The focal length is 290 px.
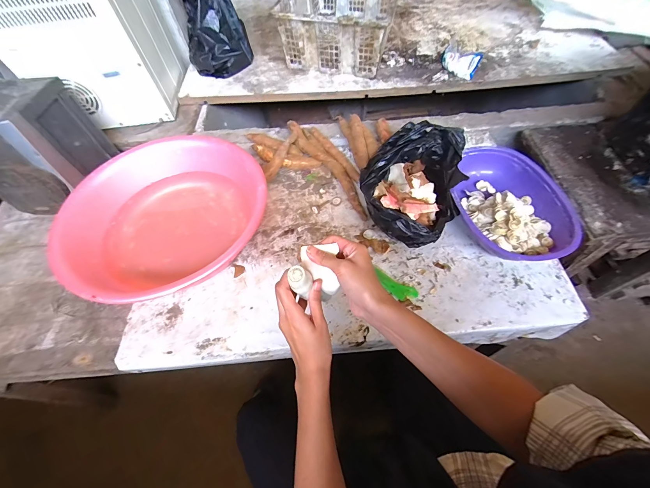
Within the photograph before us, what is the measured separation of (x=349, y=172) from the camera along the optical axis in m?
0.759

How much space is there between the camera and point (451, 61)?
88.0 centimetres

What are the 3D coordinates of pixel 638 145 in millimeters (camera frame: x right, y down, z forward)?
(686, -214, 633)

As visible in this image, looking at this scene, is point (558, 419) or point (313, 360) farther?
point (313, 360)

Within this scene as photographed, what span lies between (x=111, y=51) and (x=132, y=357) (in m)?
0.715

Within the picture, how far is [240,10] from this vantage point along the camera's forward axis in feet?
3.897

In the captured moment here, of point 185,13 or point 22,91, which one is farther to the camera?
point 185,13

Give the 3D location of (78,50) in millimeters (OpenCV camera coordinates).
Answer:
(-592, -464, 695)

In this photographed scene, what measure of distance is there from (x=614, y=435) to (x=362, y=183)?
0.517m

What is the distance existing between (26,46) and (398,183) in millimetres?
914

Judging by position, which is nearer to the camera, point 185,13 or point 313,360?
point 313,360

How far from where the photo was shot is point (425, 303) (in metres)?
0.563

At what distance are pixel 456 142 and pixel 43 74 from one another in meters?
1.009

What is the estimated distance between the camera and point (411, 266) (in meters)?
0.606

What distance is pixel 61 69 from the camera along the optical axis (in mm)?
718

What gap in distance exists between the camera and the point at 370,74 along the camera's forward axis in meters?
0.907

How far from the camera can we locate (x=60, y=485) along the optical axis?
96.5 cm

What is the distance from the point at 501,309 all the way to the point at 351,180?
0.430 m

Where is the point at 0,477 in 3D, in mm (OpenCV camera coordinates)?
(-1078, 774, 962)

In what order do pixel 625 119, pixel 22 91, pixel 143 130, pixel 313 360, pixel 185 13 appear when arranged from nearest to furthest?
pixel 313 360, pixel 22 91, pixel 625 119, pixel 143 130, pixel 185 13

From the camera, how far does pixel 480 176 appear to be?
27.76 inches

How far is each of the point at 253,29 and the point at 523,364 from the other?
63.00 inches

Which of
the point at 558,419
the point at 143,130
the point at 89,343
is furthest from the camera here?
the point at 143,130
